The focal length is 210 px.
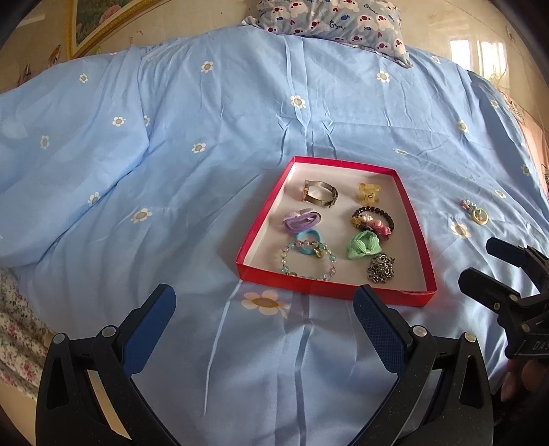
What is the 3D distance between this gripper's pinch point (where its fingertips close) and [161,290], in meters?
0.06

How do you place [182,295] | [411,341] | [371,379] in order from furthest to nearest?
[182,295], [371,379], [411,341]

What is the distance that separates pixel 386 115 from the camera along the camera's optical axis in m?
0.51

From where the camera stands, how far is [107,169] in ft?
1.61

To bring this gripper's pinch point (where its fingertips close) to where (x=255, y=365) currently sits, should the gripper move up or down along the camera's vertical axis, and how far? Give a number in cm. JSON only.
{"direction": "down", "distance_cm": 7.2}

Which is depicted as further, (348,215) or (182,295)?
(348,215)

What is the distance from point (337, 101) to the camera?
1.759 feet

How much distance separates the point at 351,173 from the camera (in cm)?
38.6

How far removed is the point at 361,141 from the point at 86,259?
707mm

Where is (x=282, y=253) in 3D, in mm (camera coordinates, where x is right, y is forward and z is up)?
(20, 240, -31)

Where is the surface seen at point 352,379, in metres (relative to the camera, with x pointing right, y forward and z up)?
(0.069, 0.124, -0.122)

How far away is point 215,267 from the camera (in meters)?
0.23

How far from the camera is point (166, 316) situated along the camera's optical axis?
89 mm

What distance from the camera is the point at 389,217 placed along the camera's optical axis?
0.28 m

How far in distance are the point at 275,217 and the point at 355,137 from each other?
1.327 feet

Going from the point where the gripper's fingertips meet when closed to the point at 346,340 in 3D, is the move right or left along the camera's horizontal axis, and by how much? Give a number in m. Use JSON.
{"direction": "right", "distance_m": 0.070}

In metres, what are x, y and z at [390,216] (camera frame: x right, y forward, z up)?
(0.192, 0.282, 0.013)

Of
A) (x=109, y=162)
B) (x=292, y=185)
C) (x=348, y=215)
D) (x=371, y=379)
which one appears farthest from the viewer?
(x=109, y=162)

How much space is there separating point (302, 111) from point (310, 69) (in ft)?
0.53

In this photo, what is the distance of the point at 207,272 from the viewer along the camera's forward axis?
0.740 ft

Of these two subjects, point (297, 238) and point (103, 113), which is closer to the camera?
point (297, 238)

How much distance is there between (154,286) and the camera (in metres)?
0.24

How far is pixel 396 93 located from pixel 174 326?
0.80 metres

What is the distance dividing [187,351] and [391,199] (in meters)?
0.36

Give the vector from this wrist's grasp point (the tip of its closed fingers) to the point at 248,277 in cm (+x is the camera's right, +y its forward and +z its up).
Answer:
(-1.7, 8.6, -1.9)

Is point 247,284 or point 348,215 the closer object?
point 247,284

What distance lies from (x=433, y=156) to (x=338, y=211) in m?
0.42
